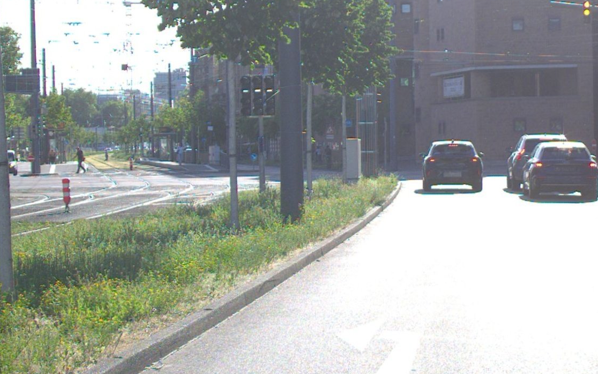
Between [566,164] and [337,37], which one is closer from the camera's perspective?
[337,37]

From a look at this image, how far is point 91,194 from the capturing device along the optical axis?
4455 cm

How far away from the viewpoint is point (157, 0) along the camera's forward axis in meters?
25.1

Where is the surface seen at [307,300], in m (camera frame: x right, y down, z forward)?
(0.09, 1.07, 17.50)

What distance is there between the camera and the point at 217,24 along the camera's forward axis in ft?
82.1

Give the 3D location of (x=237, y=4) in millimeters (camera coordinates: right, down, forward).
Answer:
(-852, -2517, 25508)

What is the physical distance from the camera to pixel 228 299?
16029 mm

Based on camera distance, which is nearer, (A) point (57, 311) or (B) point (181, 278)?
(A) point (57, 311)

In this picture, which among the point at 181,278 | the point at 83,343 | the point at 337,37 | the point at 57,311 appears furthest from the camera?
the point at 337,37

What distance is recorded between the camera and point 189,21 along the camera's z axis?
24.9 metres

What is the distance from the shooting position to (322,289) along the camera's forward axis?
62.0 ft

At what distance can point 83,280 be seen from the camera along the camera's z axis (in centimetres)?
1735

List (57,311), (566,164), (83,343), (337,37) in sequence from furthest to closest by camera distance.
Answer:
(566,164)
(337,37)
(57,311)
(83,343)

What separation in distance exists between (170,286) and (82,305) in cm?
184

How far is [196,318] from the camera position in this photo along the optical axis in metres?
14.5

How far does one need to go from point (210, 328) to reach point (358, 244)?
12.4 meters

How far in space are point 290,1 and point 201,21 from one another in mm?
1260

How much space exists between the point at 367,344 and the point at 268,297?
3169 millimetres

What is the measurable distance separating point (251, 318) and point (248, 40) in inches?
398

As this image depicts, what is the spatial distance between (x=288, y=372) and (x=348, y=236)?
46.7 ft

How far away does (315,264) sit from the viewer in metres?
20.8

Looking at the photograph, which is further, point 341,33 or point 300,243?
point 341,33

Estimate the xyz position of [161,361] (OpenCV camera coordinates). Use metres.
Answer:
(-0.90, 1.13, 12.01)
